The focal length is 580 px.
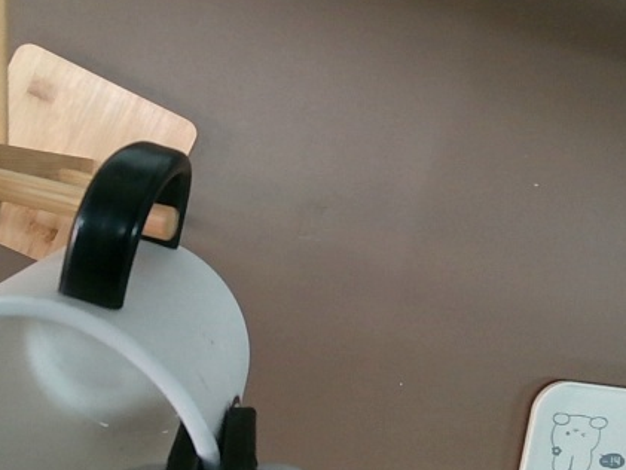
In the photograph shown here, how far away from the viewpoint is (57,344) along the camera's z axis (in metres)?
0.204

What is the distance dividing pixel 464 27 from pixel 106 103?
32.5 cm

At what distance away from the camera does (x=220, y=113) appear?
1.599 ft

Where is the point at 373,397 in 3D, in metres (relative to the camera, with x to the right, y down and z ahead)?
(0.055, 0.151, 0.544)

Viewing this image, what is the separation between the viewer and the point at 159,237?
0.174 metres

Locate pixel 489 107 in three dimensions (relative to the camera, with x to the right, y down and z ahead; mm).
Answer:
(161, -117, 544)

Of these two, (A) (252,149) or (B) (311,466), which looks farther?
(B) (311,466)

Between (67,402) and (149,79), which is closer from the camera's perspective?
(67,402)

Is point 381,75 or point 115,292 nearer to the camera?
point 115,292

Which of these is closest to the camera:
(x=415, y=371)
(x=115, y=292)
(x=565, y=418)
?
(x=115, y=292)

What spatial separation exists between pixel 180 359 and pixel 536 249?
1.630ft

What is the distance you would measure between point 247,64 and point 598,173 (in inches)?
13.79

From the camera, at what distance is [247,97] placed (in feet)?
1.613

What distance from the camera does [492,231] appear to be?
557 millimetres

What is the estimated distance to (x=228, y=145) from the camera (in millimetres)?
491

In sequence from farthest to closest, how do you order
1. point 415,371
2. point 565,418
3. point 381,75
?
1. point 565,418
2. point 415,371
3. point 381,75

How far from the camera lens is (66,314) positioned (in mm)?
125

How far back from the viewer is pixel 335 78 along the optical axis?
508mm

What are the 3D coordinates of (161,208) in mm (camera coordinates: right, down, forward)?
(-46, -8, 169)

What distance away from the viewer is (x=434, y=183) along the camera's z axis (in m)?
0.539

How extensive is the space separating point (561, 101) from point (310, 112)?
242 mm

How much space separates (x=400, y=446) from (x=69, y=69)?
44.9 centimetres

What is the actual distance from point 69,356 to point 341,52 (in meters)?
0.382
